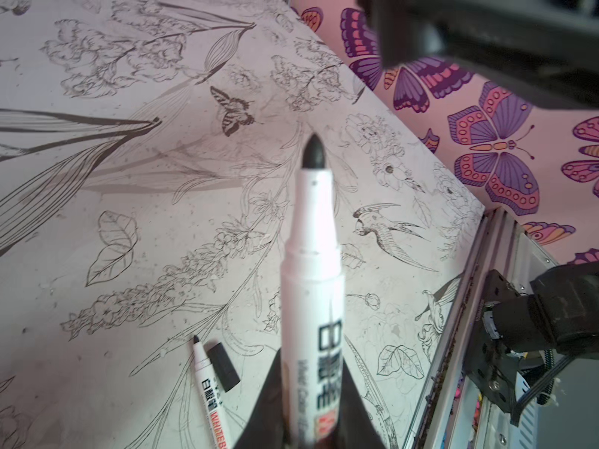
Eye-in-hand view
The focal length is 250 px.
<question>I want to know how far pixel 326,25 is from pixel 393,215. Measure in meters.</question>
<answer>About 0.515 m, straight-line.</answer>
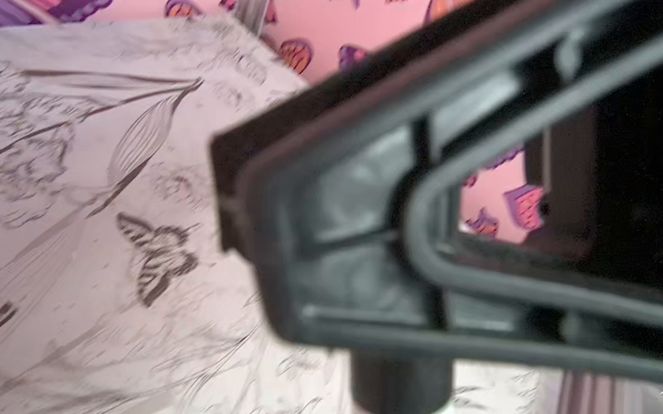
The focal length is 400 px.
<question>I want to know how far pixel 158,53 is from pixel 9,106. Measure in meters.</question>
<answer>About 0.183 m, straight-line.</answer>
